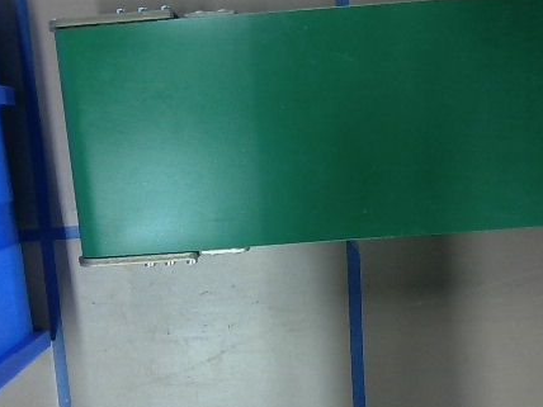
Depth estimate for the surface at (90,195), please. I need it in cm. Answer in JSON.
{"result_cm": 39.6}

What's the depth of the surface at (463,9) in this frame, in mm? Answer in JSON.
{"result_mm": 370}

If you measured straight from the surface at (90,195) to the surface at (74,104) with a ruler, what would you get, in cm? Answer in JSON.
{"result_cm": 6.0}

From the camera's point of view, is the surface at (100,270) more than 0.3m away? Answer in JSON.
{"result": true}

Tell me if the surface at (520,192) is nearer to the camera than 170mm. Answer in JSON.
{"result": false}

